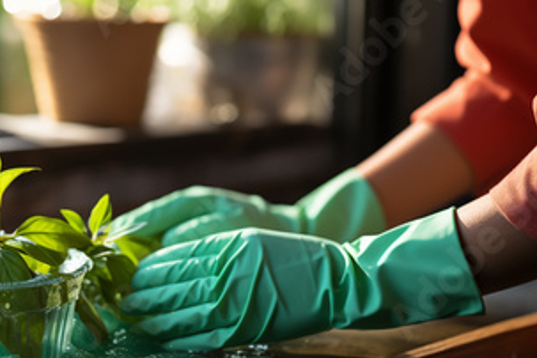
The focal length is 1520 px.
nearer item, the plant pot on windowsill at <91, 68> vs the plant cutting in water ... the plant cutting in water
